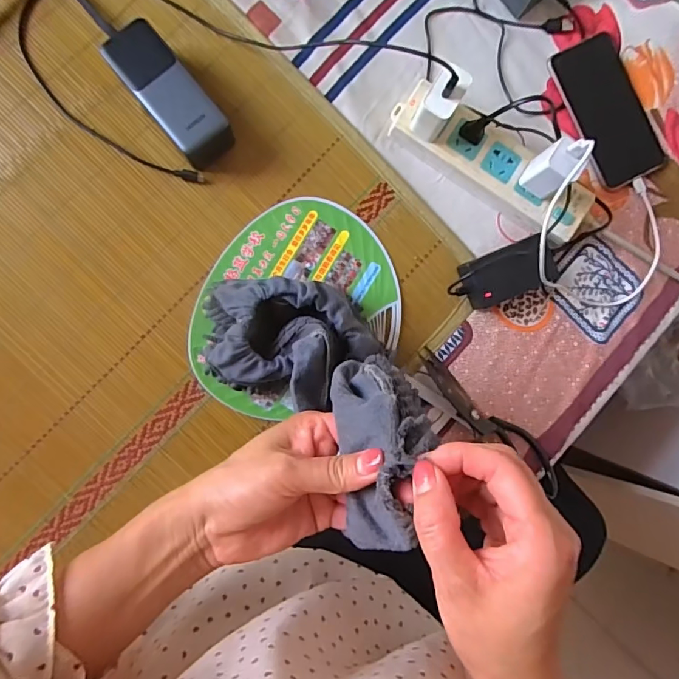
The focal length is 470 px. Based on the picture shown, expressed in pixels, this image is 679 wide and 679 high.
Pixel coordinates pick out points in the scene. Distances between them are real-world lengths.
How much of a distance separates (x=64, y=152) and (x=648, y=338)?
2.135 feet

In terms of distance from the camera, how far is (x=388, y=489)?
0.242 m

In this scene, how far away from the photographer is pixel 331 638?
27.2cm

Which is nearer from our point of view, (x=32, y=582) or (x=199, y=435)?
(x=32, y=582)

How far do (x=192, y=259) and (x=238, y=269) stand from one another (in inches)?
1.85

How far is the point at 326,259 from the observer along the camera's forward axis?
49.0 centimetres

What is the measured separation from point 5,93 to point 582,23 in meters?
0.606

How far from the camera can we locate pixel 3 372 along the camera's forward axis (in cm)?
44.8

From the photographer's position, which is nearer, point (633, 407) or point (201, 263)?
point (201, 263)

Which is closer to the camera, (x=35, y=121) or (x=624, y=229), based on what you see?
(x=35, y=121)

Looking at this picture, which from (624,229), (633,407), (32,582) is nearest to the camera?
(32,582)

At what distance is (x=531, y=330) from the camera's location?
1.685 ft

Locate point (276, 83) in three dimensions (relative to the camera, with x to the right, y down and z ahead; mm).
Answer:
(-65, -265, 481)

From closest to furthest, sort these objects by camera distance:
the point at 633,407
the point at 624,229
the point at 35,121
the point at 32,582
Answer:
the point at 32,582, the point at 35,121, the point at 624,229, the point at 633,407

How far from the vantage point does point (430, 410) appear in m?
0.504

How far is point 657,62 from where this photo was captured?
1.677 ft

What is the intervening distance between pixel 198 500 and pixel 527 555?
0.552ft

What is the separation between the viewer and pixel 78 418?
18.36 inches

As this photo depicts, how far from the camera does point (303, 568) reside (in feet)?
1.148

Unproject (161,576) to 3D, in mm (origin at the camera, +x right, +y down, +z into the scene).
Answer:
(-97, 129, 261)

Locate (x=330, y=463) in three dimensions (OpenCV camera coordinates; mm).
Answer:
(-5, 68, 263)

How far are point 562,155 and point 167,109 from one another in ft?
1.193

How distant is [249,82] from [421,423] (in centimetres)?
40.1
